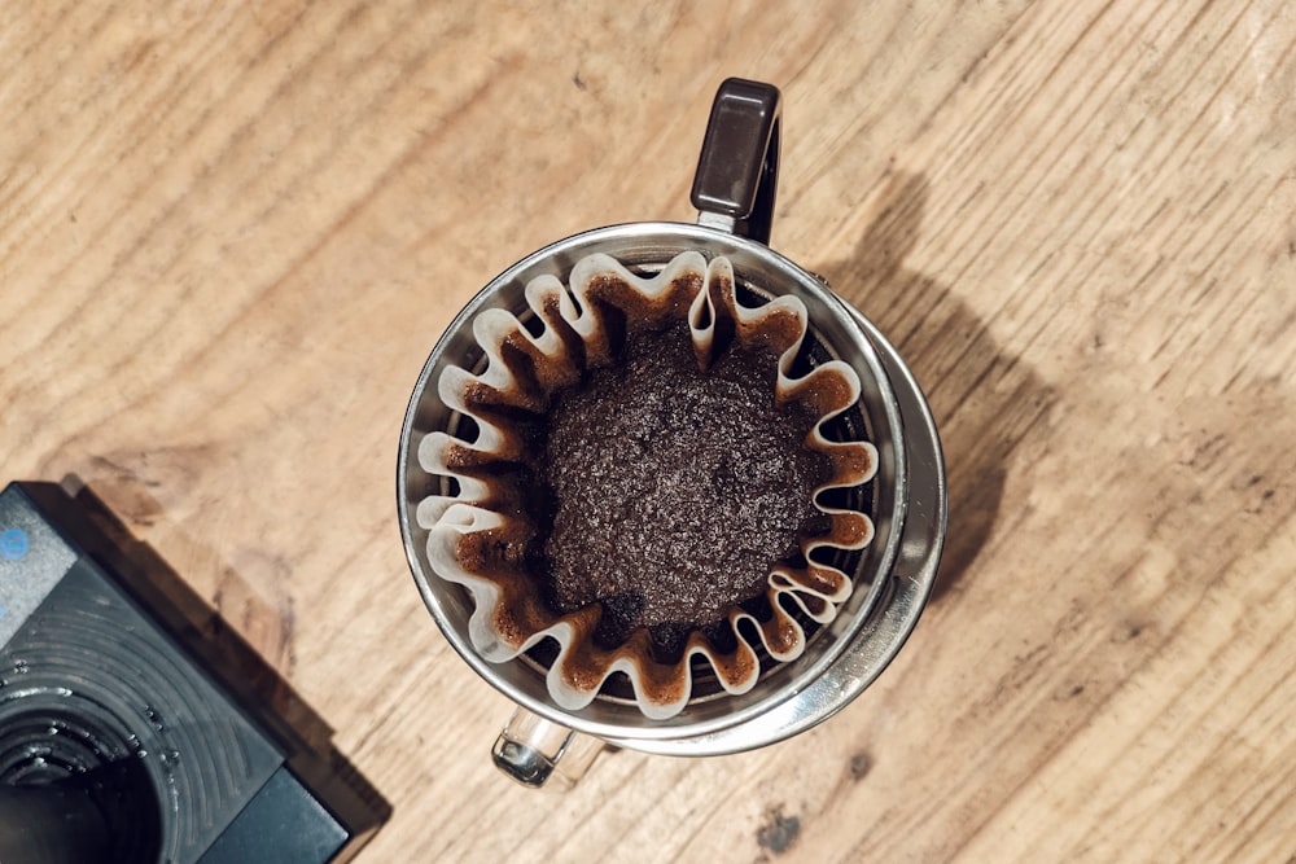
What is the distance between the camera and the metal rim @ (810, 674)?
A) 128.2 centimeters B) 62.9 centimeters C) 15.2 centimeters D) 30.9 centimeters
D
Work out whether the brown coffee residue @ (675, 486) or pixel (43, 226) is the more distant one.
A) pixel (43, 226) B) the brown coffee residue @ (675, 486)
A
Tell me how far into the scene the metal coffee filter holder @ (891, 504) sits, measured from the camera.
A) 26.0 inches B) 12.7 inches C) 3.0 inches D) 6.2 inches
B
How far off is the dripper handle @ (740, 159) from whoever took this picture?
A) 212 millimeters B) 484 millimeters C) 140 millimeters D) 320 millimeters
D
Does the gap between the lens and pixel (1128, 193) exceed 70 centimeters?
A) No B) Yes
A
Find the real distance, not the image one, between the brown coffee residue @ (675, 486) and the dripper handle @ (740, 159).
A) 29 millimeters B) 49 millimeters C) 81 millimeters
C
